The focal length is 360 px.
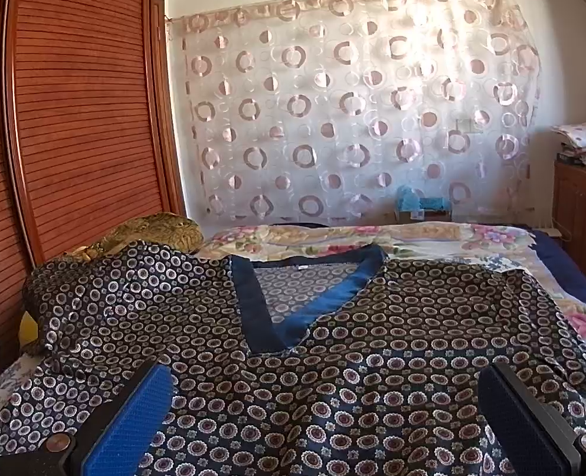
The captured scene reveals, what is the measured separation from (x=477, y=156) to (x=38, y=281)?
2224mm

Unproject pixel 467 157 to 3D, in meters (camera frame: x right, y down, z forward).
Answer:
(1.047, -0.508, 2.020)

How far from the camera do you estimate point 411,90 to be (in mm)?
2014

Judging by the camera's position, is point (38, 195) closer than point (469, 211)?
Yes

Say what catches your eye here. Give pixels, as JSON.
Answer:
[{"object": "floral bedspread", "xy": [386, 236]}]

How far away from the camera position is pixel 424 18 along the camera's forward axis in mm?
1843

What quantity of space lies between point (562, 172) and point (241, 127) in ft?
6.752

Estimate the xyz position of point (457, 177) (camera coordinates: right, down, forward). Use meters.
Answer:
(1.000, -0.386, 2.071)

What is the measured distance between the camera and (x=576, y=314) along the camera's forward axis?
0.710 metres

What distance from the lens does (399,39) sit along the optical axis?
193.0 centimetres

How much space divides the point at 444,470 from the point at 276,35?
2.414 m

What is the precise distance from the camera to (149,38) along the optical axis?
1.315m

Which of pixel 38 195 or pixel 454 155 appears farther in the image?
pixel 454 155

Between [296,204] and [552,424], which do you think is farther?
[296,204]

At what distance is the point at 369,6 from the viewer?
75.09 inches

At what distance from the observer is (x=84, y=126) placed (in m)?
1.040

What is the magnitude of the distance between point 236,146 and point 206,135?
0.770 ft

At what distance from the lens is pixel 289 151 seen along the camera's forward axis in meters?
2.307
